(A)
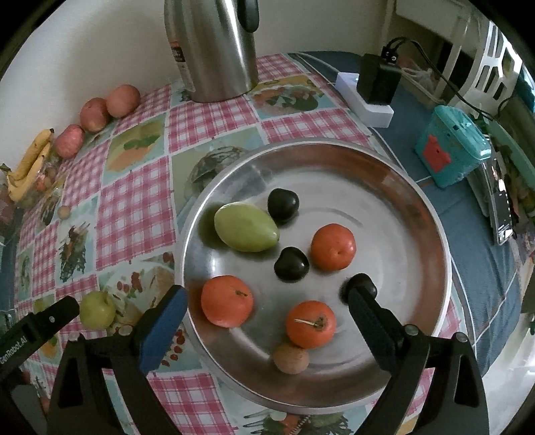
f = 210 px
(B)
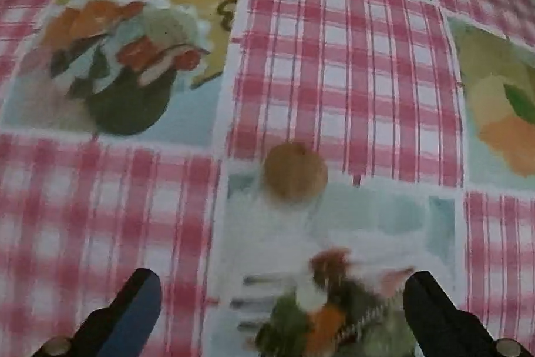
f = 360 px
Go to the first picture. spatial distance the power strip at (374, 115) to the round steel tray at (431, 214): 156 millimetres.
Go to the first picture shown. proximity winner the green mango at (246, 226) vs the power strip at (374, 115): The green mango.
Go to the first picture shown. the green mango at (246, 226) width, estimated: 50 millimetres.
